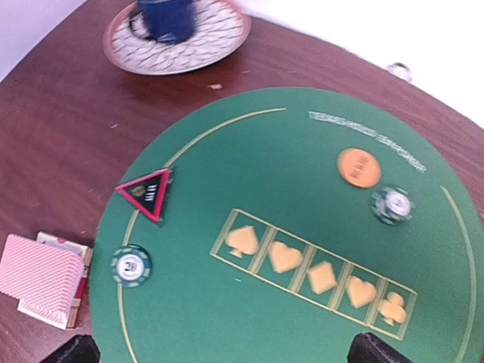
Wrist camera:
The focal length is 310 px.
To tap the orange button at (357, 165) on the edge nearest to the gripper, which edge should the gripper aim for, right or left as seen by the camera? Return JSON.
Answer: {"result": "left"}
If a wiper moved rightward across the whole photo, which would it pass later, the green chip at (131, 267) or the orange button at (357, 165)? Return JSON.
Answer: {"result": "the orange button"}
